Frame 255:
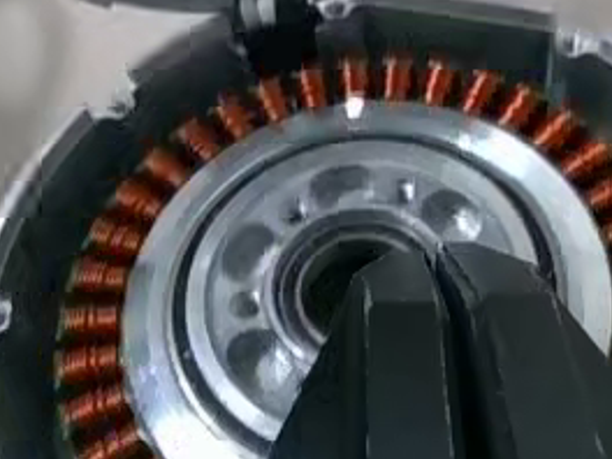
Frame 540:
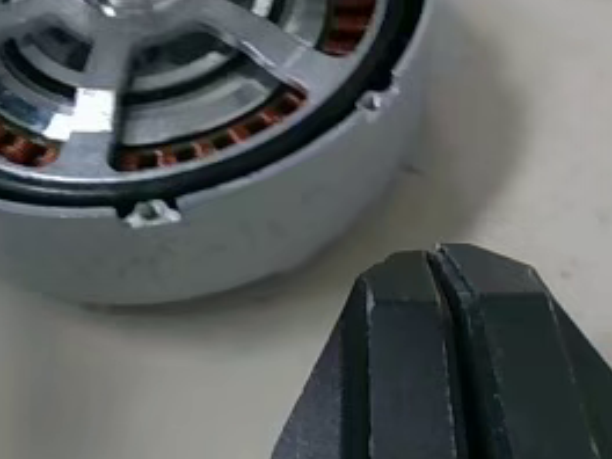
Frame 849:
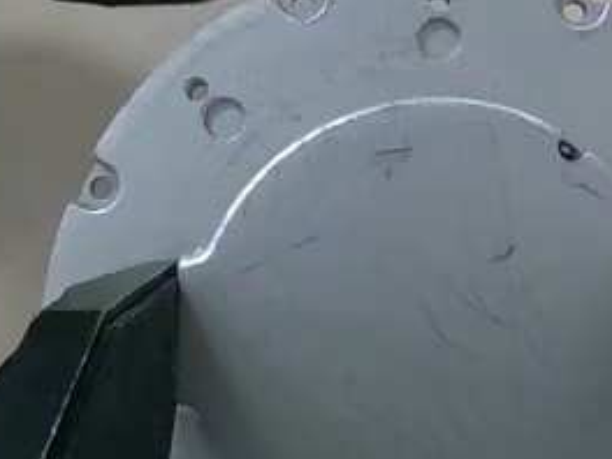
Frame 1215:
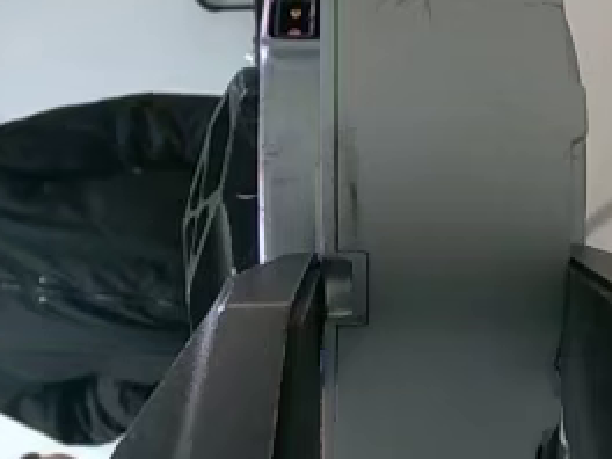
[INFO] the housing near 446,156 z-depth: 9.2 centimetres
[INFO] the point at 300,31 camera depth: 11.1 centimetres
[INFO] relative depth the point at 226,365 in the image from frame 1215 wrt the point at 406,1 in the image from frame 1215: -2.6 centimetres
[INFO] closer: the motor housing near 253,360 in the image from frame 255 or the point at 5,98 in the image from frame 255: the motor housing near 253,360 in the image from frame 255
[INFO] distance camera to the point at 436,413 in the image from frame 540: 6.9 centimetres
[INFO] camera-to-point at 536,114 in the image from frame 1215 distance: 9.3 centimetres
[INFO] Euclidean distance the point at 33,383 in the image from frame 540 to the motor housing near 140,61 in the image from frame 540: 5.1 centimetres
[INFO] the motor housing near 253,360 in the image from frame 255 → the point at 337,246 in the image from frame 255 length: 1.7 centimetres
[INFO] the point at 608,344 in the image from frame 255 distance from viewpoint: 10.0 centimetres
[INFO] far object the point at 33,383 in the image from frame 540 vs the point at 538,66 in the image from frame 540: the point at 538,66 in the image from frame 540
